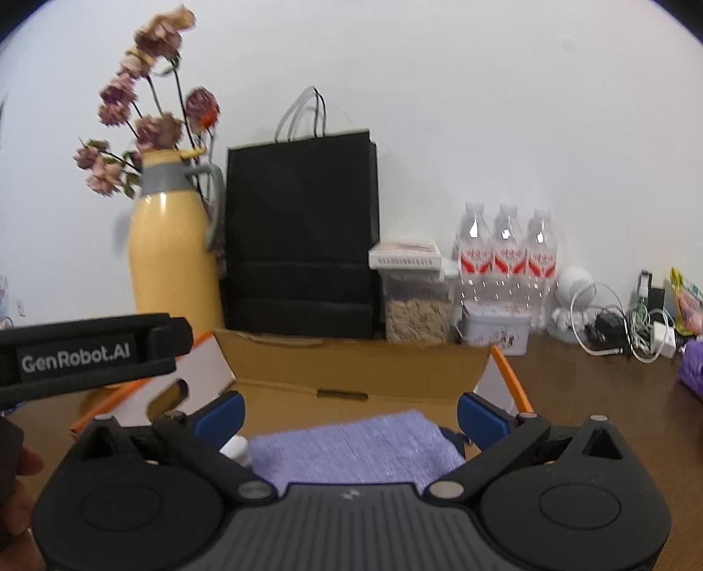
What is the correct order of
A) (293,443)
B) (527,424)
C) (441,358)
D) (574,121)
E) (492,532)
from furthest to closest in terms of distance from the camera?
(574,121)
(441,358)
(293,443)
(527,424)
(492,532)

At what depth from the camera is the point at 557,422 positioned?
29.2cm

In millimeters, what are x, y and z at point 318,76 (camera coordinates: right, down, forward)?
(-64, -454, 494)

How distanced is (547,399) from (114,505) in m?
0.413

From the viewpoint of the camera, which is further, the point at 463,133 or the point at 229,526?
the point at 463,133

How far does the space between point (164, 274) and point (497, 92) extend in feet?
2.049

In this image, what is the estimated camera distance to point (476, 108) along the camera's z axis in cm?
46.4

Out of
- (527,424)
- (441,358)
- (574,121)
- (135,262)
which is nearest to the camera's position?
(527,424)

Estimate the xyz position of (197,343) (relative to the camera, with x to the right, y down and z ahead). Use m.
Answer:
(-0.175, 0.030, 0.340)

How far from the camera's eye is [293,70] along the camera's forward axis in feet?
1.625

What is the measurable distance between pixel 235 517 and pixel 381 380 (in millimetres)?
309

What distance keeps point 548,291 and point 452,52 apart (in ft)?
1.556

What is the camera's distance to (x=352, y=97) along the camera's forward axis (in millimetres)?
500

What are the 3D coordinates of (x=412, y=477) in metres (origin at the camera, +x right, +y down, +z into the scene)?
(0.040, 0.105, 0.192)

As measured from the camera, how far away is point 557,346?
1.574 ft

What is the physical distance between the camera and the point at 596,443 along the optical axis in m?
0.070

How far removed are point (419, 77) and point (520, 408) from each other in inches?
21.97

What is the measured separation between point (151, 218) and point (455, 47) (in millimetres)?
594

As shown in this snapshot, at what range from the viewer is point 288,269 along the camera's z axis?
0.508m

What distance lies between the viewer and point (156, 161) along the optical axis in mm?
363

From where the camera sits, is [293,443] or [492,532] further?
[293,443]

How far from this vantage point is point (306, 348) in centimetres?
35.5
